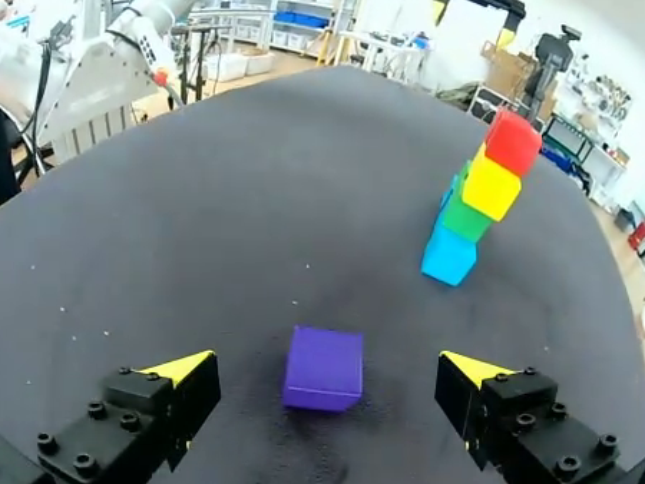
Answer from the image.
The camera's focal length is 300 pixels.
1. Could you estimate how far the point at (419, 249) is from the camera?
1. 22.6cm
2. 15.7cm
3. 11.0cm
1
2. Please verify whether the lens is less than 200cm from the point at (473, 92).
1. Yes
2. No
2
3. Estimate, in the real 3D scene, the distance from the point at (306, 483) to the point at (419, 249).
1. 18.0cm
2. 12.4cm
1
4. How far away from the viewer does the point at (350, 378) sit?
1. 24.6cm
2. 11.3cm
2
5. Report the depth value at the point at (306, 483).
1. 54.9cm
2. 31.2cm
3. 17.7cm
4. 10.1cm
4
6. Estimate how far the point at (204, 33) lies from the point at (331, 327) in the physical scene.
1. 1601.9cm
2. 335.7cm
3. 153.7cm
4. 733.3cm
3
